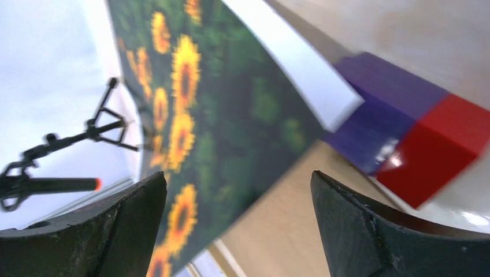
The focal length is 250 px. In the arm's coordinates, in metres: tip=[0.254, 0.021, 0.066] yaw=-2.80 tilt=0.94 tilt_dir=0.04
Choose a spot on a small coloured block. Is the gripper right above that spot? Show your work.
Small coloured block: pixel (444, 142)
Going straight down, the gripper lands at: (295, 144)
Gap right in the picture ≈ 0.077 m
Gap up in the picture ≈ 0.059 m
Picture right, in the arm's axes = (cos(yaw), sin(yaw)) = (cos(-2.80), sin(-2.80)) = (-0.942, -0.335)
Picture up, in the arm's axes = (-sin(yaw), cos(yaw)) = (0.335, -0.942)
Move = gap right · picture right + gap up · picture up = 0.077 · (-0.942, -0.335) + 0.059 · (0.335, -0.942) = (-0.053, -0.081) m
Target = tip + move = (0.254, 0.021) + (-0.053, -0.081) = (0.201, -0.060) m
Length of the move = √((-0.053)² + (-0.081)²) = 0.097 m
Lined up (within 0.02 m)? 0.097 ≥ 0.02, so no
